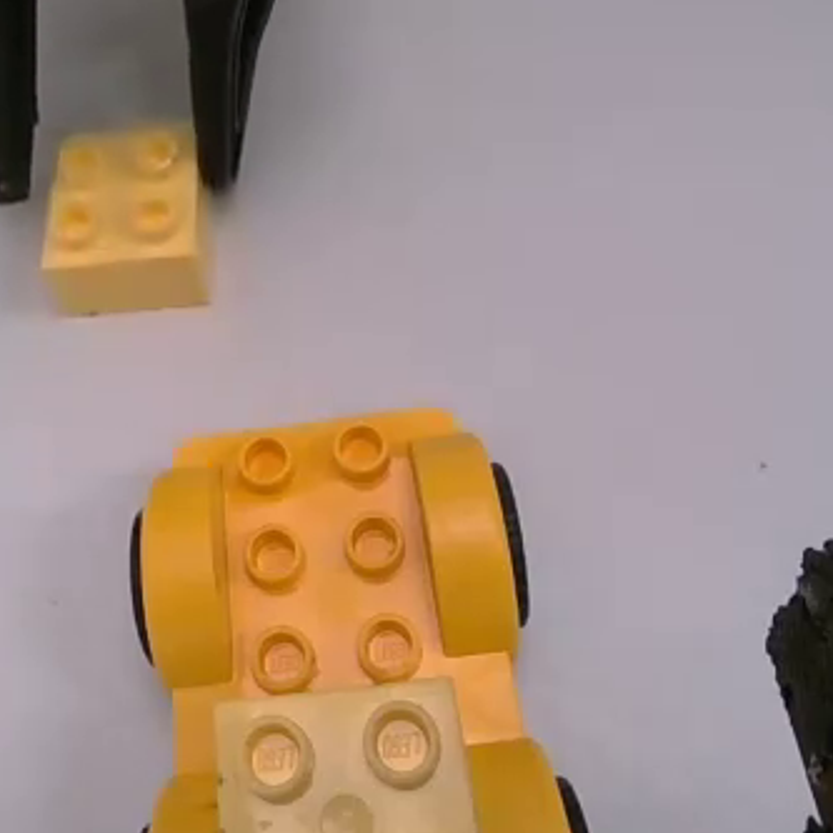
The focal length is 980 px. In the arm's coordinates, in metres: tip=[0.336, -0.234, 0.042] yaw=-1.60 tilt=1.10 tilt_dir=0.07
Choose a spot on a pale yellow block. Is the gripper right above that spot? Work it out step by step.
Pale yellow block: pixel (346, 794)
Where the gripper would land: (337, 718)
Gap right in the image ≈ 0.001 m
Gap up in the image ≈ -0.009 m
Image right, in the arm's axes = (cos(yaw), sin(yaw)) = (cos(-1.60), sin(-1.60)) = (-0.029, -1.000)
Image up, in the arm's axes = (-sin(yaw), cos(yaw)) = (1.000, -0.029)
Move = gap right · image right + gap up · image up = 0.001 · (-0.029, -1.000) + (-0.009) · (1.000, -0.029) = (-0.009, -0.001) m
New position = tip + move = (0.336, -0.234) + (-0.009, -0.001) = (0.327, -0.235) m
Length of the move = √((-0.009)² + (-0.001)²) = 0.009 m
Lined up (within 0.02 m)? 0.009 < 0.02, so yes
